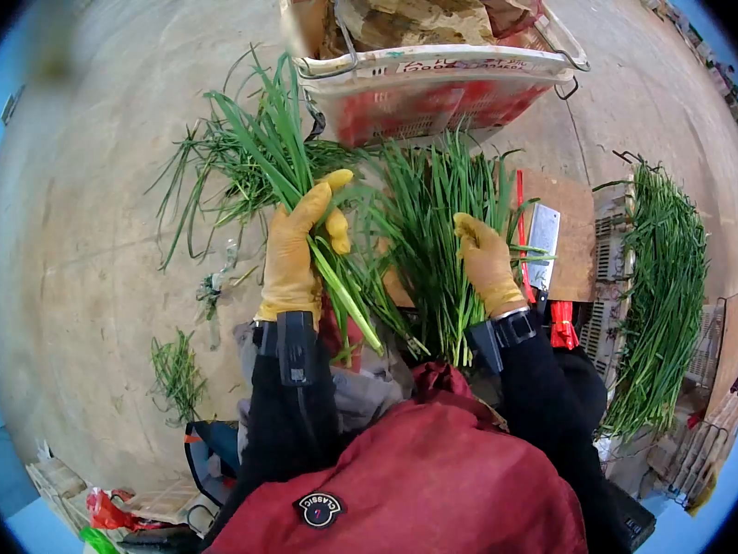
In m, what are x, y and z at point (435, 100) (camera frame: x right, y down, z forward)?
(0.158, -0.415, 0.561)

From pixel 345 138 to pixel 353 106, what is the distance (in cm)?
17.0

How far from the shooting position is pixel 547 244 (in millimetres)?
496

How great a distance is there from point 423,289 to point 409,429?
28.1 centimetres

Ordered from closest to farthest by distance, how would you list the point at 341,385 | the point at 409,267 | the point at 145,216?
the point at 341,385 → the point at 409,267 → the point at 145,216

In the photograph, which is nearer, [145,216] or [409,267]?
[409,267]

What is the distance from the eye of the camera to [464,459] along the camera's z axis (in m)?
0.202

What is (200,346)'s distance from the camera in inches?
29.72

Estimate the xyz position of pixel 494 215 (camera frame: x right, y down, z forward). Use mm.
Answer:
(232, -114, 479)

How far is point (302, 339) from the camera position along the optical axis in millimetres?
236

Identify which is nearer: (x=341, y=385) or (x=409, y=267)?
(x=341, y=385)

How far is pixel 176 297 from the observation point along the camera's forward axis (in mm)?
748

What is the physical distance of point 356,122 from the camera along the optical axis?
1.965 feet

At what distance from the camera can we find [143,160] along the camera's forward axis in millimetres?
720

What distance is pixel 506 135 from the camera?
78.0 cm

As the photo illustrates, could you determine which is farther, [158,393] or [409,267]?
[158,393]

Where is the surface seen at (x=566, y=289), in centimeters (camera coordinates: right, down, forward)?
(41.6, 2.4, 49.2)

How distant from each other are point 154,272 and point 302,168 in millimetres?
805

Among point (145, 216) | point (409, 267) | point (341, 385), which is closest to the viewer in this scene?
point (341, 385)

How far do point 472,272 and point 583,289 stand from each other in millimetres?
349

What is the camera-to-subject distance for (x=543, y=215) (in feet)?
1.632

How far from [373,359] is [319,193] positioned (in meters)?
0.248

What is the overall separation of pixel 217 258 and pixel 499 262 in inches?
29.54
